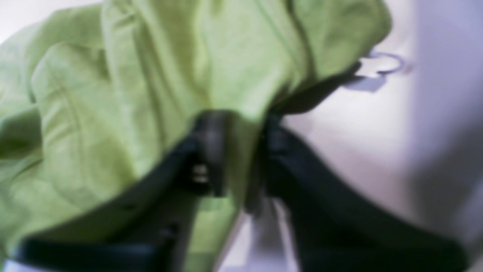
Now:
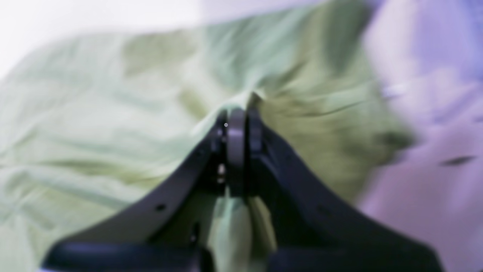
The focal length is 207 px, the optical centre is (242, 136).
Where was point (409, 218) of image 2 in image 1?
out of view
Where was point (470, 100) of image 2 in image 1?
out of view
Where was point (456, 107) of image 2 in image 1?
out of view
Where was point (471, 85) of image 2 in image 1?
out of view
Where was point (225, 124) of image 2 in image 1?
on the gripper
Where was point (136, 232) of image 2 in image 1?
on the gripper
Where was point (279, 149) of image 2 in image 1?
on the gripper
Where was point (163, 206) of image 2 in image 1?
on the gripper
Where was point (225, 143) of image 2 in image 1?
on the gripper
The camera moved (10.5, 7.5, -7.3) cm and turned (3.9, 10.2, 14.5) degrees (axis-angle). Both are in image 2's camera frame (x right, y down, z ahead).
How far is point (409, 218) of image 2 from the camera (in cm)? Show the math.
Match in image 1: out of view, so can't triangulate
Depth by eye ≈ 17.7 cm
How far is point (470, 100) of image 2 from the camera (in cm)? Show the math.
Match in image 1: out of view, so can't triangulate
Depth by eye ≈ 18.5 cm
